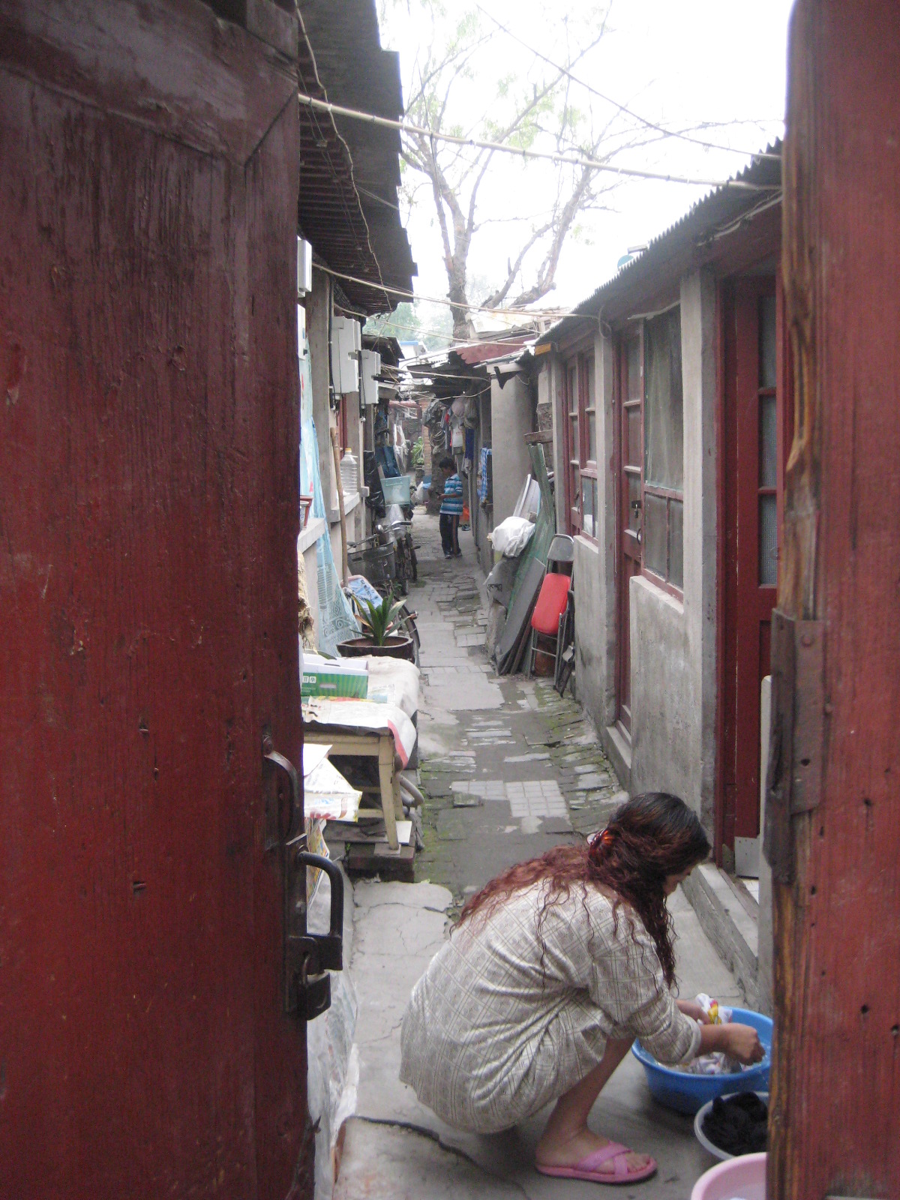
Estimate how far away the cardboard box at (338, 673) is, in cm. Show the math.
Opposite edges: (302, 676), (368, 676)
Actual size ≈ 36.2 cm
Size in the image = 368 − 302 = 66 px
Focal length ≈ 1010 px
Distance from the camera = focal length × actual size ÷ size in the image = 1010 × 36.2 ÷ 66 = 554.0 cm
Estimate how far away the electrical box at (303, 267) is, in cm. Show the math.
Opposite edges: (304, 238), (304, 297)
Actual size ≈ 31.6 cm
Size in the image = 297 − 238 = 59 px
Distance from the camera = focal length × actual size ÷ size in the image = 1010 × 31.6 ÷ 59 = 540.9 cm
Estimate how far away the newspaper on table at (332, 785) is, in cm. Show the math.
Opposite edges: (327, 744), (327, 819)
Actual size ≈ 27.5 cm
Size in the image = 819 − 744 = 75 px
Distance from the camera = focal length × actual size ÷ size in the image = 1010 × 27.5 ÷ 75 = 370.3 cm
